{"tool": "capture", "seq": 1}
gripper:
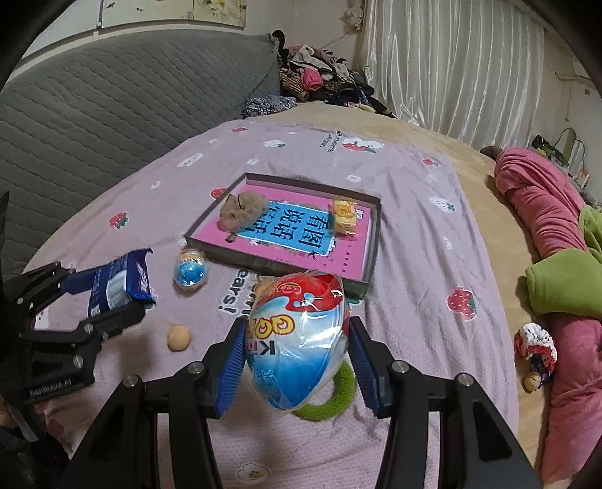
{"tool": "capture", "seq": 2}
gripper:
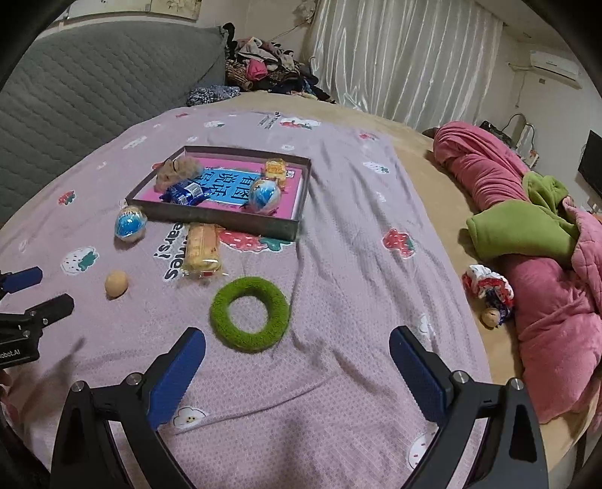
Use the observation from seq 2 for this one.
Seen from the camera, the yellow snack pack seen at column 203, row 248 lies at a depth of 254 mm.
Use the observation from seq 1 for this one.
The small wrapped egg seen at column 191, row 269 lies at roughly 295 mm from the camera.
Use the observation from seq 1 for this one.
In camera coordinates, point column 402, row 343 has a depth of 261 mm.
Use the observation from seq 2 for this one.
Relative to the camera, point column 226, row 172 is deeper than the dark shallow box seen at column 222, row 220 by 114 mm.
